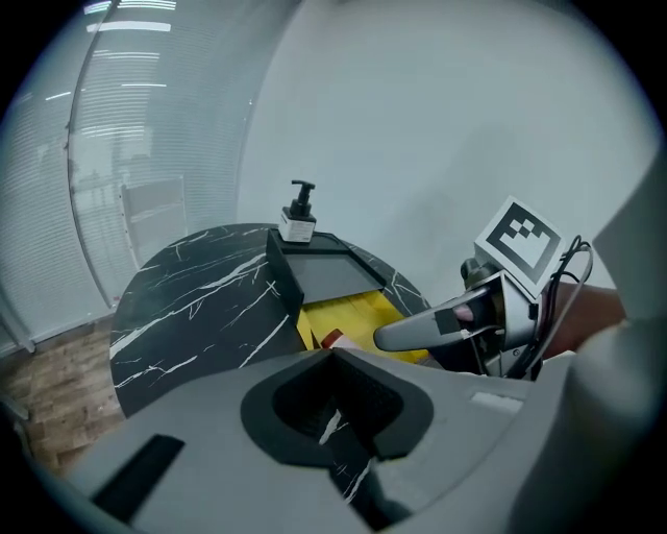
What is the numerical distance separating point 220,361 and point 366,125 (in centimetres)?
93.8

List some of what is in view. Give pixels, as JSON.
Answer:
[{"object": "pale chair", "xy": [156, 208]}, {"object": "glass wall", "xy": [125, 125]}]

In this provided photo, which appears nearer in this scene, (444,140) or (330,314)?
(330,314)

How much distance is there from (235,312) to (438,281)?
73.0cm

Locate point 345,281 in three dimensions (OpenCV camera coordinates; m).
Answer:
(0.026, 0.028, 0.327)

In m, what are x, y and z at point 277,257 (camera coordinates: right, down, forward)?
(-0.118, -0.023, 0.323)

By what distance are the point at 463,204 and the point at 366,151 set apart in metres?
0.468

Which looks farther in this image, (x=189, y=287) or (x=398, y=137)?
(x=398, y=137)

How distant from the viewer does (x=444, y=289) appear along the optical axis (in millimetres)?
604

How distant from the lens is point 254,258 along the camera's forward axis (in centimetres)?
40.6

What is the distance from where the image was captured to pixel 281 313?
0.285 m

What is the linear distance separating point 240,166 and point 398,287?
125.3cm

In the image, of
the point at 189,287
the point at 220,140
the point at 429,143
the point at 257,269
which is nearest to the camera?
the point at 189,287

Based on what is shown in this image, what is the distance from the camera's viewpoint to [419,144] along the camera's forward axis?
499mm

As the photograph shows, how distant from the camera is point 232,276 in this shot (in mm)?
320

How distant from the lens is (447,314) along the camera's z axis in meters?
0.106

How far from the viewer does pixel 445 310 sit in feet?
0.354

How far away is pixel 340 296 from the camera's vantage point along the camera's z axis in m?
0.282
